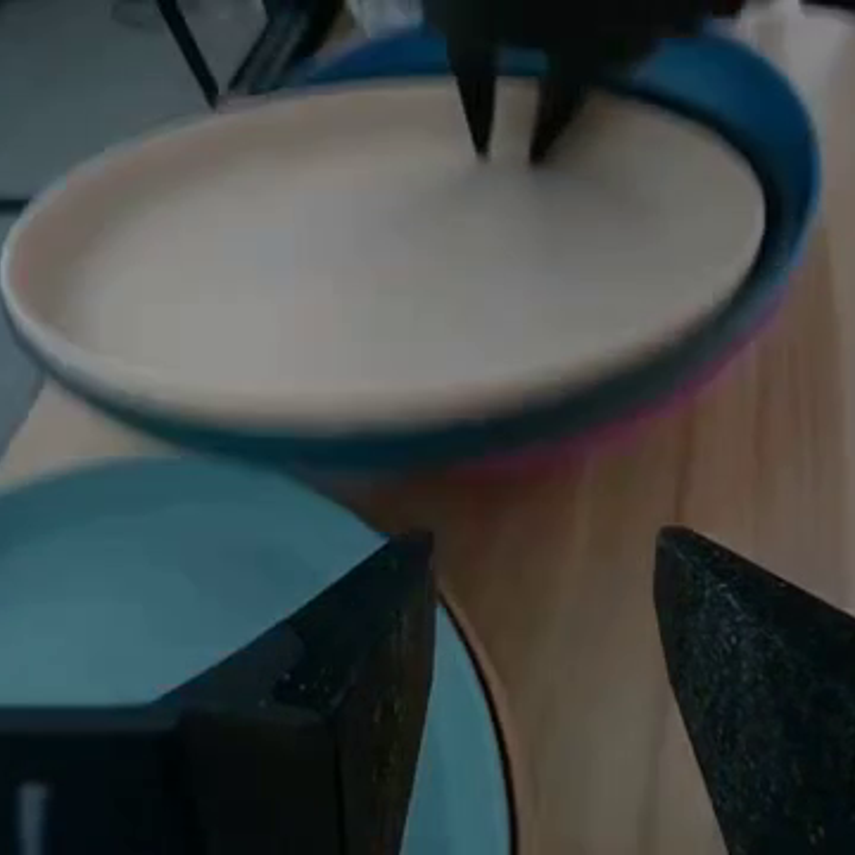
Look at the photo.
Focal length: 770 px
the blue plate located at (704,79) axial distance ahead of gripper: 169 mm
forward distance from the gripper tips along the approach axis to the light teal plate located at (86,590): 67 mm
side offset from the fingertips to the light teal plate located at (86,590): 110 mm left
